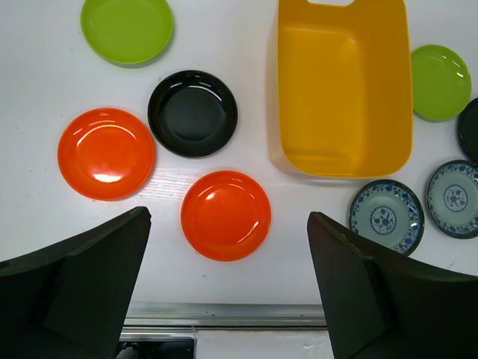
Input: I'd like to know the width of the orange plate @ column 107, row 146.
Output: That'd be about 6 in.
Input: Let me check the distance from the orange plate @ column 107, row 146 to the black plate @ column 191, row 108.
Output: Looks like 6 in.
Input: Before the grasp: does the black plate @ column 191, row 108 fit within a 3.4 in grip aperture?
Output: no
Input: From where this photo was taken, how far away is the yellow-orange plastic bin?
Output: The camera is 22 in from the yellow-orange plastic bin.
